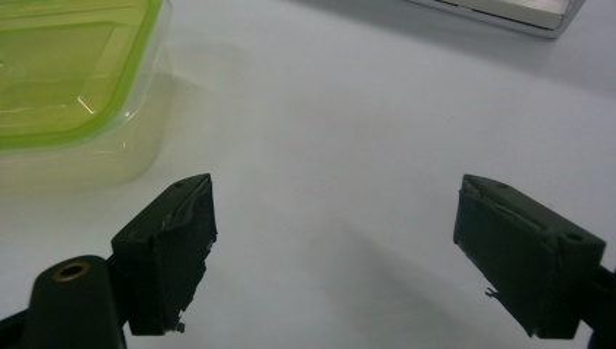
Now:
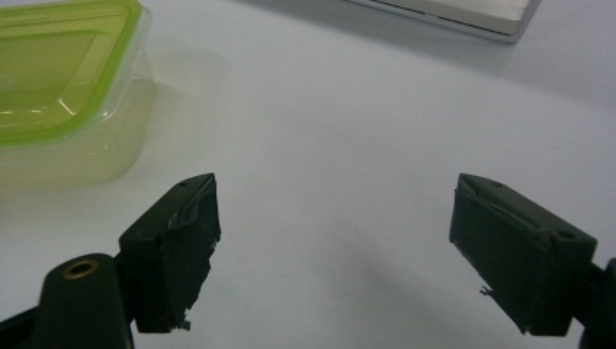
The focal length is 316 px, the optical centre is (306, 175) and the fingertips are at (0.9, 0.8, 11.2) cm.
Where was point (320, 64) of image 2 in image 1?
[345, 60]
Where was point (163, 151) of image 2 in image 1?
[182, 151]
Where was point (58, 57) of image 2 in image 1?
[75, 51]
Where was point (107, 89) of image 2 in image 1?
[128, 87]
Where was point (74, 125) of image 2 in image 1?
[95, 127]
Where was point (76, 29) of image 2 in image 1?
[93, 22]
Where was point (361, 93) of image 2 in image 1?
[388, 92]
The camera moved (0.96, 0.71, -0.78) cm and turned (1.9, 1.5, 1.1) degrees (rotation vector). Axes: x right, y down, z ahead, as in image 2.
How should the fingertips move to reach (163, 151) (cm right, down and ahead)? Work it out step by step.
In image 1: (182, 151)
Lens distortion: small, but the shift is too small to rely on once the turn is undone
Depth by eye ≈ 18.0 cm
Right of the camera = (x - centre x) · depth / focal length = (163 - 306) · 18.0 / 316 = -8.1 cm
Down from the camera = (y - centre y) · depth / focal length = (151 - 175) · 18.0 / 316 = -1.4 cm
Offset = (right, down, depth) - fingertips = (-8.1, -1.4, 18.0) - (0.9, 0.8, 11.2) = (-9.0, -2.2, 6.8) cm
Would closing now pinch that exact spot? no
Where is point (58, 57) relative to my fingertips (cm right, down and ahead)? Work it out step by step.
In image 1: (75, 51)
Lens distortion: small
With the camera's turn undone = (75, 51) rotated by (-1.9, -1.5, -1.1) degrees = (63, 65)
Shift in y = 65 - 57 = 8 px, too small to triangulate
Depth by eye ≈ 20.8 cm
Right of the camera ≈ -16.5 cm
Down from the camera ≈ -7.8 cm
Offset = (right, down, depth) - fingertips = (-16.5, -7.8, 20.8) - (0.9, 0.8, 11.2) = (-17.4, -8.6, 9.6) cm
Would closing now pinch that exact spot? no
